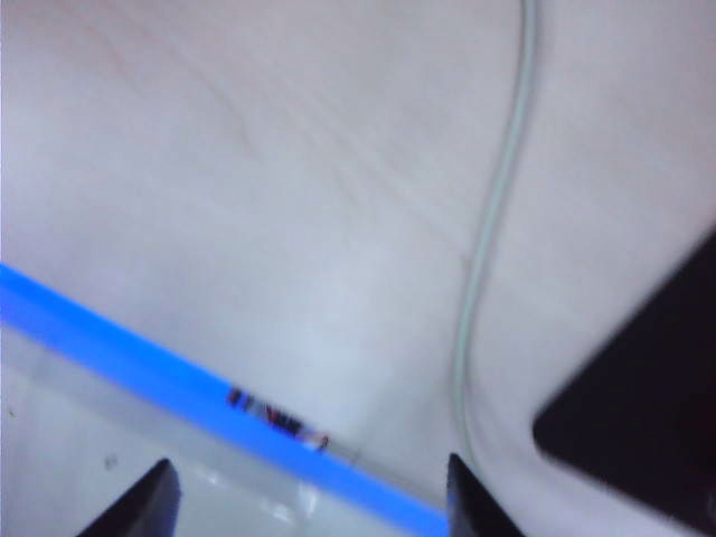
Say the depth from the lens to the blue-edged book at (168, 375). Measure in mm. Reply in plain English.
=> It's 223mm away.
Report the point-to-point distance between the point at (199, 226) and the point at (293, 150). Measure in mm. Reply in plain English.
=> About 48mm apart.
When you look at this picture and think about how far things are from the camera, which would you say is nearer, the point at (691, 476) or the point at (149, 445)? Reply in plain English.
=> The point at (691, 476) is closest.
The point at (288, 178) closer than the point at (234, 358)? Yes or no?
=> Yes.
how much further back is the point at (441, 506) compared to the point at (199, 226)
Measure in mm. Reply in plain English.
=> Depth difference is 33mm.
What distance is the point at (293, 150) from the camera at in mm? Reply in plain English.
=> Roughly 174mm.
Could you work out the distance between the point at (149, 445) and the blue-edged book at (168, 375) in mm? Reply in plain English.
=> Estimated: 45mm.
